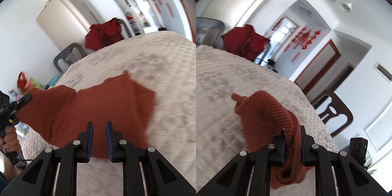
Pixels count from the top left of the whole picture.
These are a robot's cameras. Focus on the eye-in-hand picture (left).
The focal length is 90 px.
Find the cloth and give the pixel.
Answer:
(182,84)

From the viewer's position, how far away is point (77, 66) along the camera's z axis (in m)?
0.638

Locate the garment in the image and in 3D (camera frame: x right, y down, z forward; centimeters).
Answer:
(93, 108), at (-1.0, 2.4, 20.4)

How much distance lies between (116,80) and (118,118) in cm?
10.9

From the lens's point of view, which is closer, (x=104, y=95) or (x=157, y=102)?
(x=157, y=102)

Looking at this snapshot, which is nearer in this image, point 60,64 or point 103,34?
point 103,34

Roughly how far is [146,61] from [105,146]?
0.256 metres

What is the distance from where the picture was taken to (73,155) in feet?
0.196

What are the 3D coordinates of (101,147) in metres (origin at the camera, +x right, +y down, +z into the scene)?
(0.006, 0.082, 0.140)

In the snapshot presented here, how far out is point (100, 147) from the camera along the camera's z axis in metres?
0.141

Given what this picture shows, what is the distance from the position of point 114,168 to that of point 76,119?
13.5 cm

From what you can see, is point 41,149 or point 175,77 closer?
point 175,77

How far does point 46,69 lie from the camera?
3.345ft

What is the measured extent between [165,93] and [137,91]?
0.058 metres

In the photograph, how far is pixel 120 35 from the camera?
0.682m

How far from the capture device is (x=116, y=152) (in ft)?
0.217

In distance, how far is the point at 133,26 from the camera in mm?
2203

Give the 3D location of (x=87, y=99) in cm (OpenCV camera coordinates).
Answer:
(-2.6, 0.4, 24.1)

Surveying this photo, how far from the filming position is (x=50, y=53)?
1078 mm
